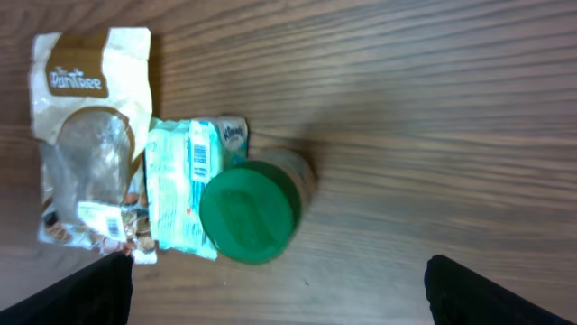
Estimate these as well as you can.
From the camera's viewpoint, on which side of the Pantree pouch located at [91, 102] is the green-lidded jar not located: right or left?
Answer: left
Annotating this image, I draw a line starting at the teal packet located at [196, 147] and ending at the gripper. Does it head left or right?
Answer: right
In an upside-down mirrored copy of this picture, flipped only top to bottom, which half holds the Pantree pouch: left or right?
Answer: left
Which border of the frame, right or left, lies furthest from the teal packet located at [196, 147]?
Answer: right
